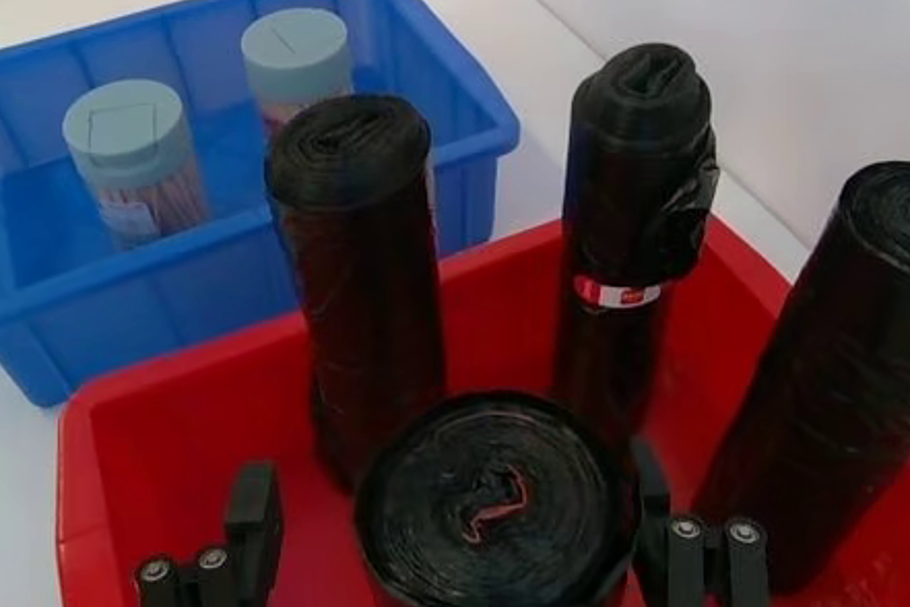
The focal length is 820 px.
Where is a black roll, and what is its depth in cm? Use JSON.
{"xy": [343, 174], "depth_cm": 19.6}
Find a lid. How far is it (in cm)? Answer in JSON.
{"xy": [298, 56], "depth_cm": 36.6}
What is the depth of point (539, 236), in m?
0.305
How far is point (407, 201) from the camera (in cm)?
20.3
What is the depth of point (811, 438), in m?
0.224
